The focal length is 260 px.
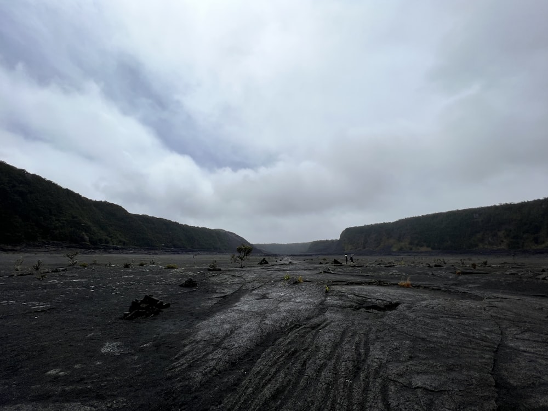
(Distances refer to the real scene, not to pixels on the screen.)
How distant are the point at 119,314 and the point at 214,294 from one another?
4842 millimetres

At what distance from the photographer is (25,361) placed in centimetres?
533

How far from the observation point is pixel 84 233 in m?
58.0

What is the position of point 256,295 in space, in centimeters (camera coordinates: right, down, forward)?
(-82, 431, 1248)

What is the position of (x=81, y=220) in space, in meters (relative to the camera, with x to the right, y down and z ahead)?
(-45.05, 3.41, 61.25)

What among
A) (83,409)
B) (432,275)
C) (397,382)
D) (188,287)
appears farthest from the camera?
(432,275)

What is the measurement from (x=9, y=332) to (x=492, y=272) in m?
29.4

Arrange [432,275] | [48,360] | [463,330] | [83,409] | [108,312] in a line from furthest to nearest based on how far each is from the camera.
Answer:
1. [432,275]
2. [108,312]
3. [463,330]
4. [48,360]
5. [83,409]

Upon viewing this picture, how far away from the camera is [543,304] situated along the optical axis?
401 inches

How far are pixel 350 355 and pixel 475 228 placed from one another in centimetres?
8670

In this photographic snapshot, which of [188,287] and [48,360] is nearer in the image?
[48,360]

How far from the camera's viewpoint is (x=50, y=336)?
6820 mm

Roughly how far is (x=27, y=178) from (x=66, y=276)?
196ft

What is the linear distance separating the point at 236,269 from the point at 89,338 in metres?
18.7

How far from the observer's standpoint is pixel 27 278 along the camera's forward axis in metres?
16.5

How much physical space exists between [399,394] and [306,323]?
13.0 ft

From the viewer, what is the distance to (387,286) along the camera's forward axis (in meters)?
15.0

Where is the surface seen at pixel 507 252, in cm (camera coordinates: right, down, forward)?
(4878, 980, 5462)

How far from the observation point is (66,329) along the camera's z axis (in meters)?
7.45

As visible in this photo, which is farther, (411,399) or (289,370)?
(289,370)

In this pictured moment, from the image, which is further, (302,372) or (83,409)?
(302,372)

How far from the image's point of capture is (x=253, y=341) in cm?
657

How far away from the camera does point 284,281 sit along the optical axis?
1591 cm
